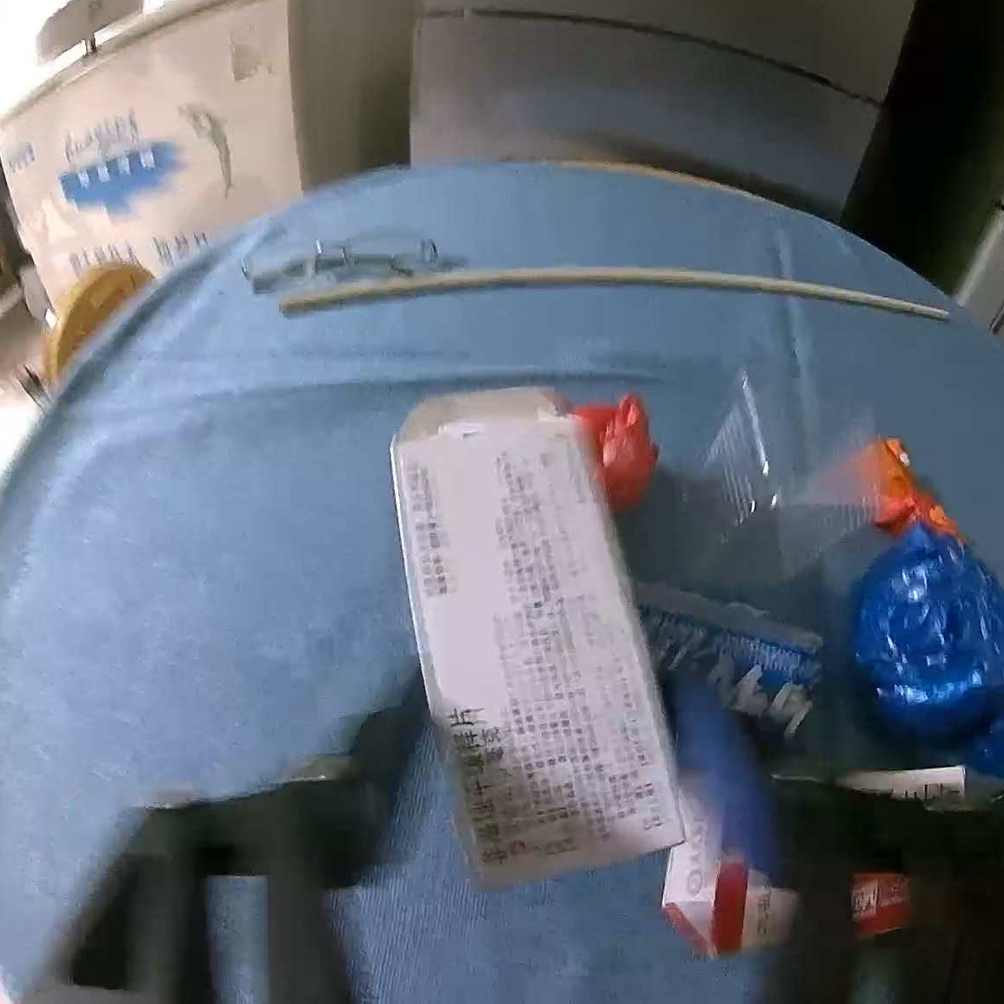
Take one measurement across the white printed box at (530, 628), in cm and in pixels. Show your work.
Actual size ≈ 4.5 cm
Edges: (419, 657), (634, 603)
Size in the image = sqrt((634 - 419)^2 + (657 - 603)^2) = 222 px
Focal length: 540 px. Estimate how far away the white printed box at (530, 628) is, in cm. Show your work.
Depth = focal length * actual size / size in the image = 540 * 4.5 / 222 = 10.9 cm
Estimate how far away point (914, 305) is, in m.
0.38
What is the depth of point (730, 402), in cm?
25.5
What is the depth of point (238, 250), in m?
0.32
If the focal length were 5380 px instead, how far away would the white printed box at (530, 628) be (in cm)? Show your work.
Depth = focal length * actual size / size in the image = 5380 * 4.5 / 222 = 109.1 cm
